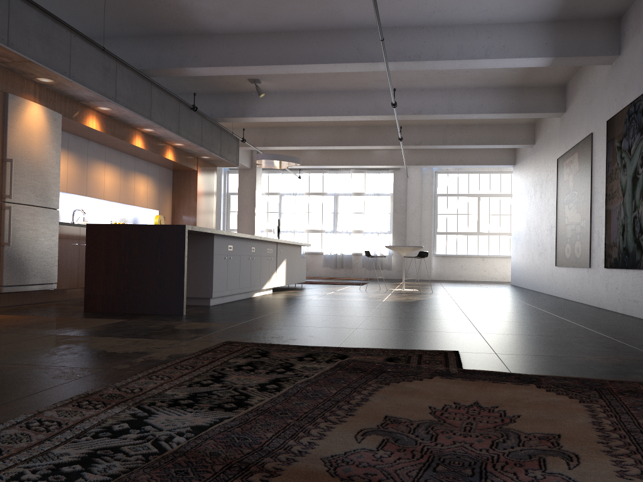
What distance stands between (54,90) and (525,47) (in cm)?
630

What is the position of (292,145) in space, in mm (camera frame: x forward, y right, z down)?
(14085, -1326, -2718)

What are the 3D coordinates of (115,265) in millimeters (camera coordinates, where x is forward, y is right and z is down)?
(5998, -2480, 136)

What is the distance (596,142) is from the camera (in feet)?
27.8

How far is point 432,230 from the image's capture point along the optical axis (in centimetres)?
1928

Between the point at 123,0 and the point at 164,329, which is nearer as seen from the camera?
the point at 164,329

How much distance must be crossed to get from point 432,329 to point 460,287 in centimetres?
876

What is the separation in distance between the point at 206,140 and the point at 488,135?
264 inches

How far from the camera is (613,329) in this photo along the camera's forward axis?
5.39 m

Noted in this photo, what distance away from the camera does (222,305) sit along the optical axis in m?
7.23

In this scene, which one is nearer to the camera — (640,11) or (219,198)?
(640,11)

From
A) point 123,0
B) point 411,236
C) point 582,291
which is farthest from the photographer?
point 411,236

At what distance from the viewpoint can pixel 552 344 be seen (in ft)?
14.2

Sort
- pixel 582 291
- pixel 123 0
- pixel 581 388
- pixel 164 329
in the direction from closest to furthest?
pixel 581 388 → pixel 164 329 → pixel 123 0 → pixel 582 291

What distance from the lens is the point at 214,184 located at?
1261 cm

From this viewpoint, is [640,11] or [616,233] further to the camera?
[616,233]

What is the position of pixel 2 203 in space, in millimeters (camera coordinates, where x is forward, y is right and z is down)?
(6291, -3881, -567)

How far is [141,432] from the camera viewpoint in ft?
6.21

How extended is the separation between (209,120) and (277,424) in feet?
32.4

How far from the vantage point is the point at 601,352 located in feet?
13.0

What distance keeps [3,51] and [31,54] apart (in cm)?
29

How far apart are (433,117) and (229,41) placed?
172 inches

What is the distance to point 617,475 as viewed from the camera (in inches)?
62.0
